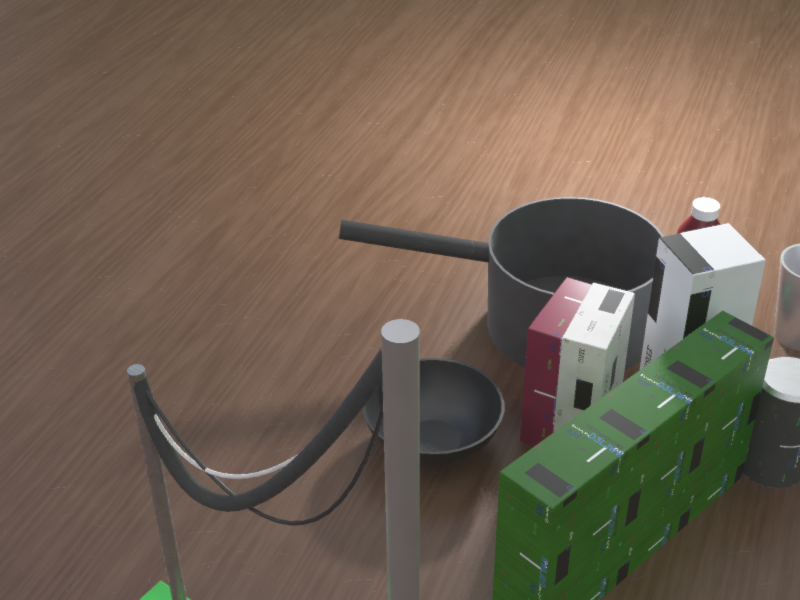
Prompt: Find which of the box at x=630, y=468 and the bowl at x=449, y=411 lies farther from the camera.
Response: The bowl.

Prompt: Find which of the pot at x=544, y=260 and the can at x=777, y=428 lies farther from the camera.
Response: The pot.

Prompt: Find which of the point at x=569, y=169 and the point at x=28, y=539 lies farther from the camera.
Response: The point at x=569, y=169.

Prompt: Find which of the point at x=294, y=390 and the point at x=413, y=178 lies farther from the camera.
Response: The point at x=413, y=178.

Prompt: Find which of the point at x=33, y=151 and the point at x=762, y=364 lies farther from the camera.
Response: The point at x=33, y=151.

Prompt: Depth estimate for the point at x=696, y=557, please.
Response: 1.10 metres.

